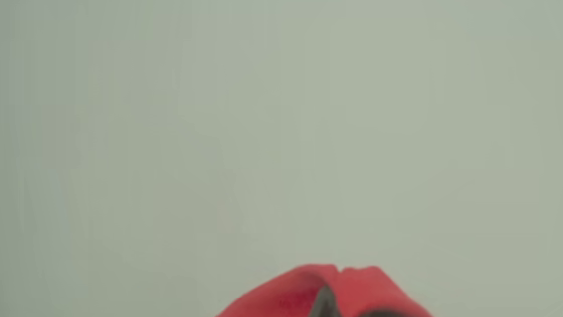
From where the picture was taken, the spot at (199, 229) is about 74.2cm away.
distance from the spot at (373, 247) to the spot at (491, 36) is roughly 28.8cm
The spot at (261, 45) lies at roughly 67.7cm from the camera.
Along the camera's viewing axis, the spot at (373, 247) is 63.9cm out.
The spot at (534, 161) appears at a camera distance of 55.2cm.
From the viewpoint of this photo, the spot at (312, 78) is 65.3cm away.
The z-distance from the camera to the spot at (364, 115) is 63.0cm.
